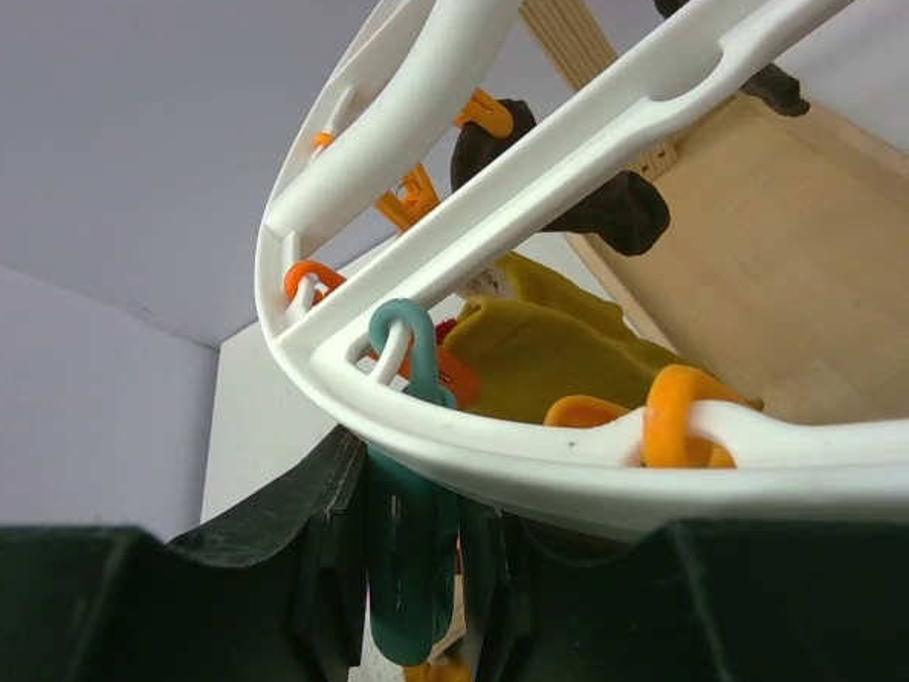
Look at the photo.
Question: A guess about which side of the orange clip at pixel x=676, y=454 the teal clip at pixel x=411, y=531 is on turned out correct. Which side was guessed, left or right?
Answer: left

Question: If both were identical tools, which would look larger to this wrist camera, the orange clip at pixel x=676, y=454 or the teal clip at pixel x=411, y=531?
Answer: the orange clip

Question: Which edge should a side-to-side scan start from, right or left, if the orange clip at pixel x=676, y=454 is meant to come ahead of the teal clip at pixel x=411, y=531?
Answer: right

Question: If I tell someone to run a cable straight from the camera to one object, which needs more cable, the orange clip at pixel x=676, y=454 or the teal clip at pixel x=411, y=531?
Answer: the teal clip

